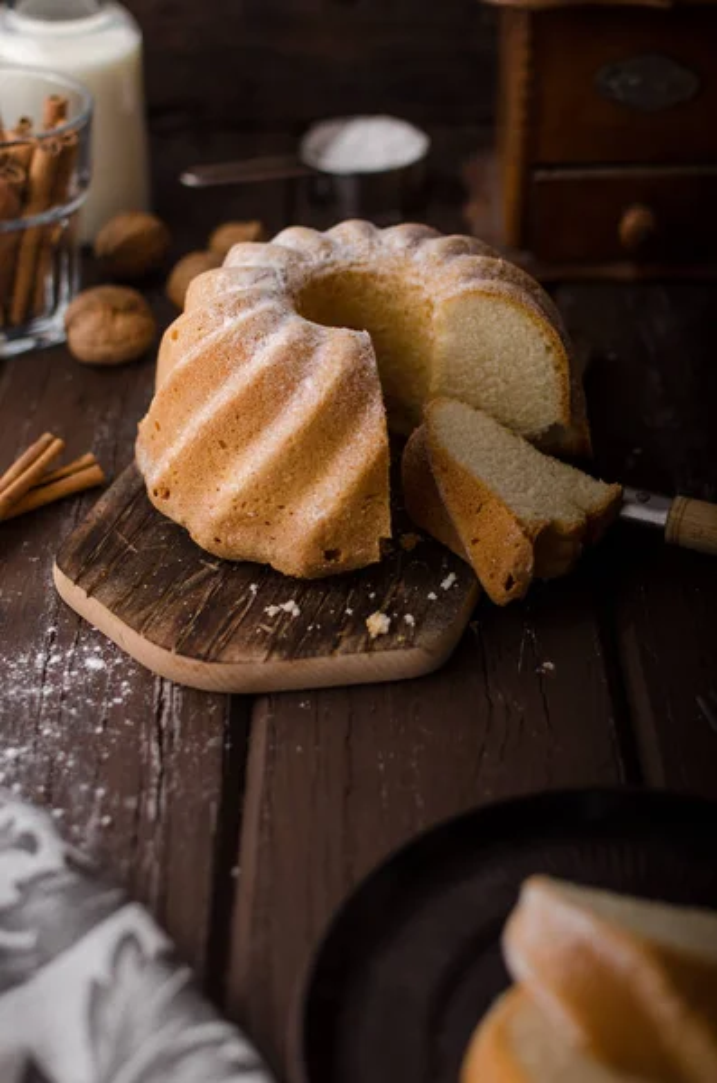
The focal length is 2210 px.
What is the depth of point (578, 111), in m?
1.198
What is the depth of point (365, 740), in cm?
91.9
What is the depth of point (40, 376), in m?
1.170
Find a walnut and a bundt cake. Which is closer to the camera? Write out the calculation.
Walnut: at (109, 325), depth ≈ 116.3 cm
Bundt cake: at (336, 385), depth ≈ 96.1 cm
Depths: 96.1 < 116.3
Answer: bundt cake
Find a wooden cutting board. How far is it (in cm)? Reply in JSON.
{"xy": [250, 600], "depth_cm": 97.6}
